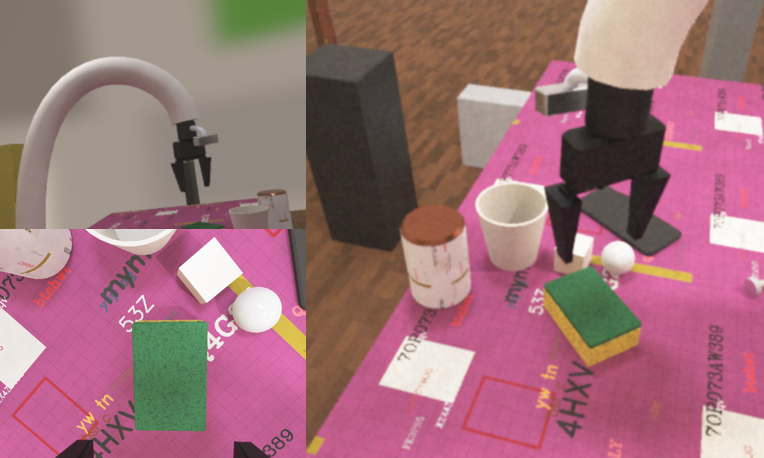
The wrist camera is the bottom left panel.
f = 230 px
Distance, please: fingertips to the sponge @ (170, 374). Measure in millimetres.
It's 99 mm.
